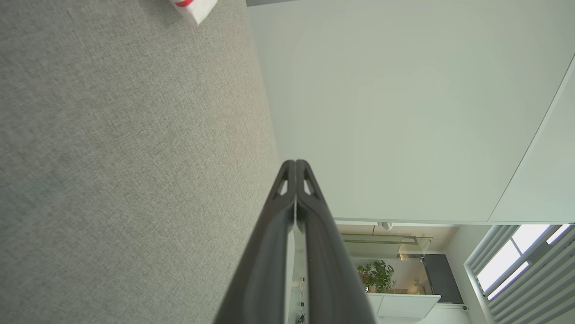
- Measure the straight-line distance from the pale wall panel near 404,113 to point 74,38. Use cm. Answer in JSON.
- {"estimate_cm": 80.2}
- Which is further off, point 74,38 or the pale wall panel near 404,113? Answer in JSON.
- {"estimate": "pale wall panel near 404,113"}
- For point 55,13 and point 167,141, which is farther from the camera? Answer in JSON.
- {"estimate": "point 167,141"}
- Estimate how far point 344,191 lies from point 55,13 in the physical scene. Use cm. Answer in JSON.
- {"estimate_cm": 95.6}
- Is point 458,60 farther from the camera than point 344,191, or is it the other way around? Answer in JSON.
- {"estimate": "point 344,191"}
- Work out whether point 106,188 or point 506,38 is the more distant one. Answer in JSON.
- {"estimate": "point 506,38"}
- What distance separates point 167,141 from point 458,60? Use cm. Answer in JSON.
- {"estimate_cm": 78.2}
